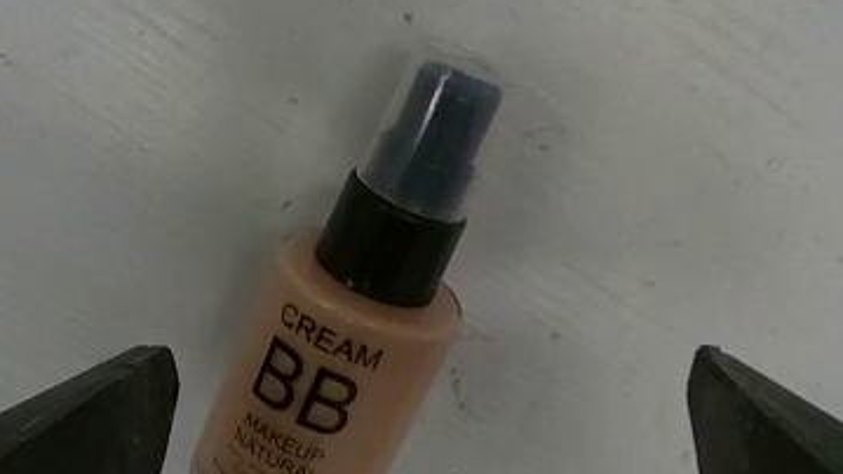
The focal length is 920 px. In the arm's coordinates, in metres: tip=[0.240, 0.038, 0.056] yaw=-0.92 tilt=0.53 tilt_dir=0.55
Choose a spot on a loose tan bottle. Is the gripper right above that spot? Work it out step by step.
Loose tan bottle: at (329, 378)
Spot straight below the gripper: (427, 338)
Offset right in the picture ≈ -0.016 m
Offset up in the picture ≈ -0.005 m
Picture right, in the arm's axes = (cos(yaw), sin(yaw)) = (cos(-0.92), sin(-0.92)) = (0.606, -0.796)
Picture up, in the arm's axes = (-sin(yaw), cos(yaw)) = (0.796, 0.606)
Move = offset right * picture right + offset up * picture up = -0.016 * (0.606, -0.796) + (-0.005) * (0.796, 0.606) = (-0.014, 0.010) m
New position = tip + move = (0.240, 0.038) + (-0.014, 0.010) = (0.226, 0.048) m
Distance to move = sqrt((-0.014)^2 + 0.010^2) = 0.017 m
Lined up (within 0.02 m)? 0.017 < 0.02, so yes
